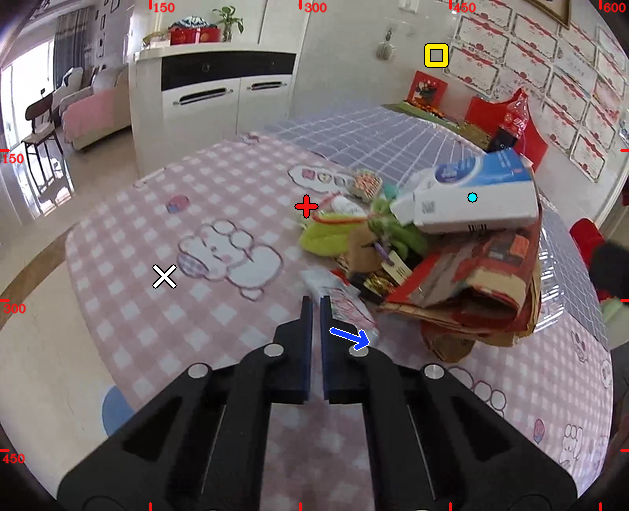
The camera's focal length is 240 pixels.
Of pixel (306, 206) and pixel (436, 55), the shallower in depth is pixel (306, 206).
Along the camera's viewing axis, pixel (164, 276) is 0.14 metres out.
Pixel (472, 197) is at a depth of 0.14 metres.
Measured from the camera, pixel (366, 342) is 0.13 metres away.
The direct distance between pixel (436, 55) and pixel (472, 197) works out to 1.21 metres.
